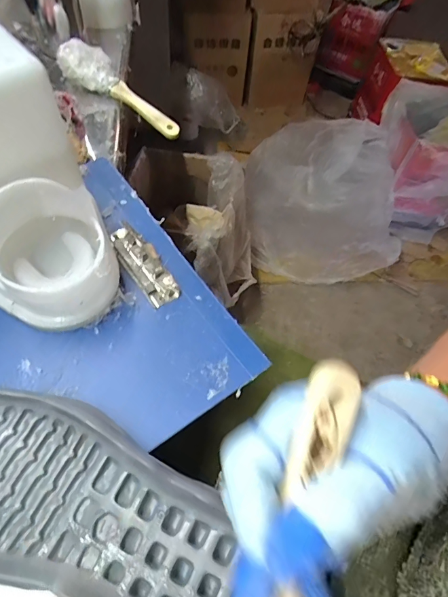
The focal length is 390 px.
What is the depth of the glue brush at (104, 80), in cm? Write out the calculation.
Edges: (56, 53), (180, 127)
Actual size across the view: about 19.1 cm
Size in pixels = sqrt((180 - 56)^2 + (127 - 53)^2) = 144 px
Distance = focal length * actual size / size in pixels = 390 * 19.1 / 144 = 51.7 cm
